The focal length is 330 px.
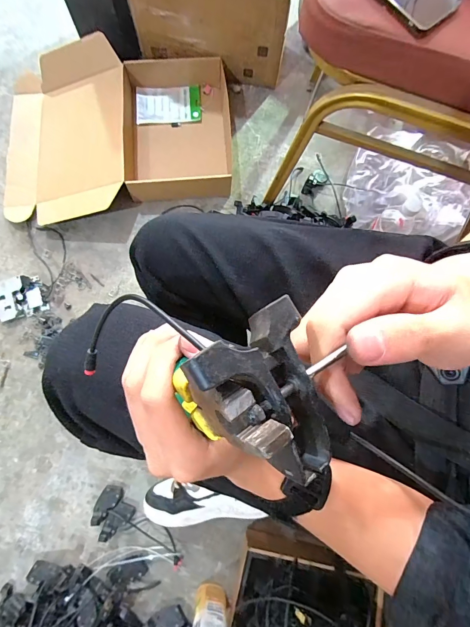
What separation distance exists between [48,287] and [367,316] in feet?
2.746

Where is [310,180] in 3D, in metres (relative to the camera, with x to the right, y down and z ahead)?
(0.198, -0.351, 0.887)

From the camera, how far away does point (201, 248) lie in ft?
1.421

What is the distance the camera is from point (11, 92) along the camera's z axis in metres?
0.907

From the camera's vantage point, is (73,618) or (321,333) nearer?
(321,333)

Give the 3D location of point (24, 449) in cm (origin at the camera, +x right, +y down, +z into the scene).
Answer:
(-47.2, 30.5, 73.5)

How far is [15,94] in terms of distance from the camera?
90.6cm

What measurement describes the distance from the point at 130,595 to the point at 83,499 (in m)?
0.214

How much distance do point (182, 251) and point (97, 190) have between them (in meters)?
0.506

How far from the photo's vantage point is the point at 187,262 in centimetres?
43.8

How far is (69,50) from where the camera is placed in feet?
2.833

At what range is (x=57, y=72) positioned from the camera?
34.82 inches

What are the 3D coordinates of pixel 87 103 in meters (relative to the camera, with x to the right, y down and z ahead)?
(-0.390, -0.554, 0.866)

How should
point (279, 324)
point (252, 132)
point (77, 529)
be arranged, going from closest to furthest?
point (279, 324) → point (77, 529) → point (252, 132)

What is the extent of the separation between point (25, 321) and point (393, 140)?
1082 millimetres

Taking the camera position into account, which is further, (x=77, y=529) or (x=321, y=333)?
(x=77, y=529)

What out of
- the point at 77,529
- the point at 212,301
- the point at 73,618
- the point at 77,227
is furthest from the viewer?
the point at 77,227

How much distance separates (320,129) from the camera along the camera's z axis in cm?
58.1

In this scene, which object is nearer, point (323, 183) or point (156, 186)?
point (156, 186)

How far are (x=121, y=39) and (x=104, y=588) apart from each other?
1.289 meters

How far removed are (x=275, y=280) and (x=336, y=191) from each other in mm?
614

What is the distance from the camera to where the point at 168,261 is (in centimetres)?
44.5

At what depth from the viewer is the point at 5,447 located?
2.401 feet
